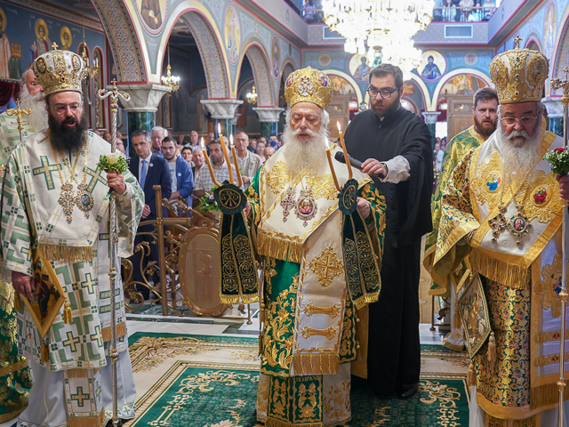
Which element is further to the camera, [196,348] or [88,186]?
[196,348]

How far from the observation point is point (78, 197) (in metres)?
3.23

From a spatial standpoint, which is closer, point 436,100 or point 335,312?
point 335,312

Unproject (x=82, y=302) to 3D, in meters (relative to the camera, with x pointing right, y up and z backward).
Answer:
(-1.09, -0.48, -3.23)

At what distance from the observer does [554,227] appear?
98.8 inches

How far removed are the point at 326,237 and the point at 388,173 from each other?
0.51 m

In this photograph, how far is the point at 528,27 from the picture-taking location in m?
14.5

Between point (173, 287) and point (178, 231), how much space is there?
563mm

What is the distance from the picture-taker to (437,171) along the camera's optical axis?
10364mm

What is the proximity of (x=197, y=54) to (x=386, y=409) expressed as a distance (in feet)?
67.6

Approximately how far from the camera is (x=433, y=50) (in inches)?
799

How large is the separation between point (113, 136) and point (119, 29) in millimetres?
6129

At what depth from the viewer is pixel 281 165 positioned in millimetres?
3196

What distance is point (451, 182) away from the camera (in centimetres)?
287

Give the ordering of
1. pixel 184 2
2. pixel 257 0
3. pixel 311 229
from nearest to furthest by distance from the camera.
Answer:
pixel 311 229 → pixel 184 2 → pixel 257 0

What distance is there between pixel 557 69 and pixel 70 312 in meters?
11.6

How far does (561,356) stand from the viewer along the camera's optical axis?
2.44 meters

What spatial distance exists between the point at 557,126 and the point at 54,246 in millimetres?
11258

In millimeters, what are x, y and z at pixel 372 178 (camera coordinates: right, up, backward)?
(510, 204, -3280)

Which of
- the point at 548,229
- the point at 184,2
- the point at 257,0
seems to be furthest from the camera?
the point at 257,0

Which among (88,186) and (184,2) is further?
(184,2)

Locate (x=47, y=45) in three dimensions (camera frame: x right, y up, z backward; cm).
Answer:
(-557, 397, -1404)

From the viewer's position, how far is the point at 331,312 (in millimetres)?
3061
